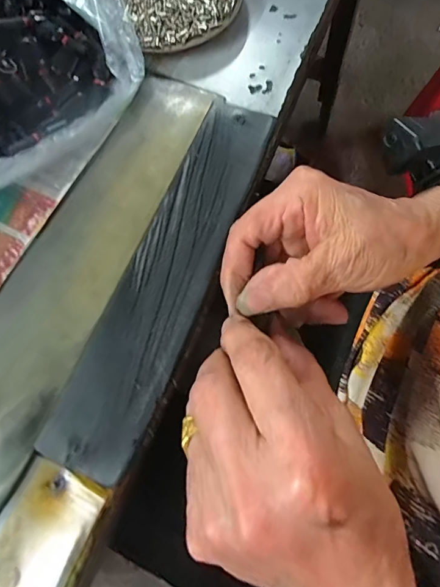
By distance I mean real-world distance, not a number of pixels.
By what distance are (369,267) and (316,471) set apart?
90 millimetres

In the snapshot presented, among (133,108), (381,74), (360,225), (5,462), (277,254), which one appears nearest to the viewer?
(360,225)

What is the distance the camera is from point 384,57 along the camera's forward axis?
95.6 cm

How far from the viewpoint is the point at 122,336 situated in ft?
0.759

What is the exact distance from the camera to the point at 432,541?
0.224 m

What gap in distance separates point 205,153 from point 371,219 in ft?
0.388

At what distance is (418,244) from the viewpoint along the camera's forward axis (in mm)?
185

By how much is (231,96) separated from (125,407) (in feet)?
0.687

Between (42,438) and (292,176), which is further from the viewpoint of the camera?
(42,438)

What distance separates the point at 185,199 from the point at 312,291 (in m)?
0.107

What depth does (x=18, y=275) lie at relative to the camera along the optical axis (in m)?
0.254

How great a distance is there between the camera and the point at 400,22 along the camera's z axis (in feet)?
3.056

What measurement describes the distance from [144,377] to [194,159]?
0.428 feet

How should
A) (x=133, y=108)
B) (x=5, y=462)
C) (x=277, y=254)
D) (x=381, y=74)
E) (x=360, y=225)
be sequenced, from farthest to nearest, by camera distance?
(x=381, y=74) > (x=133, y=108) > (x=5, y=462) > (x=277, y=254) > (x=360, y=225)

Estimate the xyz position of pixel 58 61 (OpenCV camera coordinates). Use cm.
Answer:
(-11.9, -17.1, 26.2)

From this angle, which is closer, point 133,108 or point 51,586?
point 51,586

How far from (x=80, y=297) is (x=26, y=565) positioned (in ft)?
0.401

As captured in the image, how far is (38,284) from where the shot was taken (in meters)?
0.251

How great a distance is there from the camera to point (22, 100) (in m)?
0.259

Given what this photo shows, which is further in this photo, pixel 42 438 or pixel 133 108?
pixel 133 108

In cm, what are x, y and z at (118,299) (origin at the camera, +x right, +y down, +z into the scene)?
(-5.6, -0.2, 23.5)

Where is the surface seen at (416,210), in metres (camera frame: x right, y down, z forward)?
(0.104, -0.045, 0.191)

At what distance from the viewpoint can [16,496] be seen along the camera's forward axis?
0.235 metres
